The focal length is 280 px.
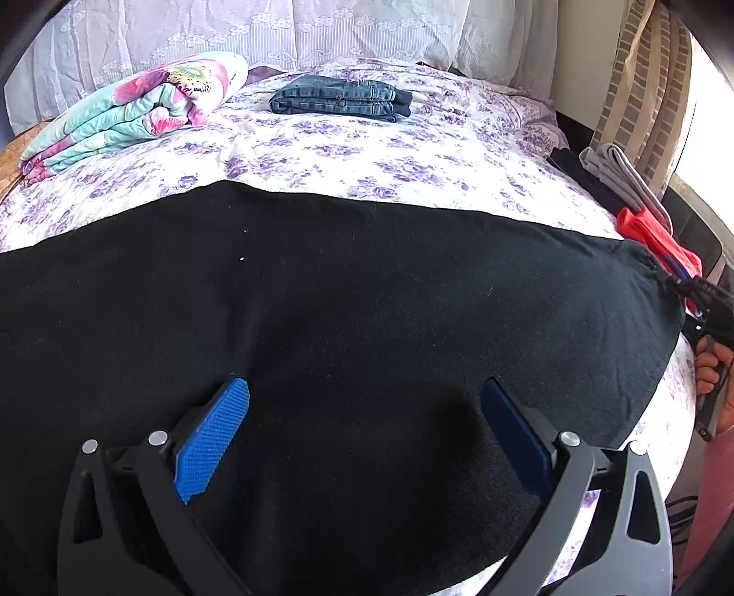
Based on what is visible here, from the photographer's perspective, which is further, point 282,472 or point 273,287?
point 273,287

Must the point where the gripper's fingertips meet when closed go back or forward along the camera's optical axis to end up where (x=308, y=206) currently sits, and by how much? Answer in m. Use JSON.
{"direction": "forward", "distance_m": 0.040}

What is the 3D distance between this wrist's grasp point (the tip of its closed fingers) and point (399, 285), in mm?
47

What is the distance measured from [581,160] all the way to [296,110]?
644mm

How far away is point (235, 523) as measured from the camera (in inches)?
2.38

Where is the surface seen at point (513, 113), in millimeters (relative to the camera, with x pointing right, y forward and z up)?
(435, 603, 548)

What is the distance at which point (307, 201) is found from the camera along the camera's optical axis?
174 millimetres

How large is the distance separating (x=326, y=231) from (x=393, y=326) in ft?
0.234

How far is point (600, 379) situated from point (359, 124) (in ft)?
1.448

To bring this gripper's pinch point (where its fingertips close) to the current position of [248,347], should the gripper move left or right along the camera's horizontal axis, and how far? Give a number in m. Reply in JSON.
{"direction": "left", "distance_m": 0.045}

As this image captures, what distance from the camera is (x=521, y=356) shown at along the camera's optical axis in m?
0.120

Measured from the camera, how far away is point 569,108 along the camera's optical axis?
0.644 meters

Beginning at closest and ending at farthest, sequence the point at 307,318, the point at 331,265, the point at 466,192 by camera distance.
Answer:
the point at 307,318 < the point at 331,265 < the point at 466,192

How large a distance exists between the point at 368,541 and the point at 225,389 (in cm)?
6.9

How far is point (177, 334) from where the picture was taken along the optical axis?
0.097 m

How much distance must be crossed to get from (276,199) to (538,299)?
17.8cm

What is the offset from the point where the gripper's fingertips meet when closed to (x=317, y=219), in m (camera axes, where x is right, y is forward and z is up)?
(-0.028, 0.033, 0.084)

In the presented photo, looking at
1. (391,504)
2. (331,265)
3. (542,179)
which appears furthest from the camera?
(542,179)

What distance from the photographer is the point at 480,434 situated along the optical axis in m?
0.093

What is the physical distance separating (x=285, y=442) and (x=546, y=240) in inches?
9.67

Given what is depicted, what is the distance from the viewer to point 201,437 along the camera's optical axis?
65 millimetres

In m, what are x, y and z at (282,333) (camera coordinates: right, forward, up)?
(-0.033, 0.110, -0.013)

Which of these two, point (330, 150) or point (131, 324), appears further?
point (330, 150)

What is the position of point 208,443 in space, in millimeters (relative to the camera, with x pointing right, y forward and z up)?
(-47, 68, -43)

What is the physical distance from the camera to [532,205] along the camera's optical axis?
0.283 m

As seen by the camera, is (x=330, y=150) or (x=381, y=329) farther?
(x=330, y=150)

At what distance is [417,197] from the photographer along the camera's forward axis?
0.230 metres
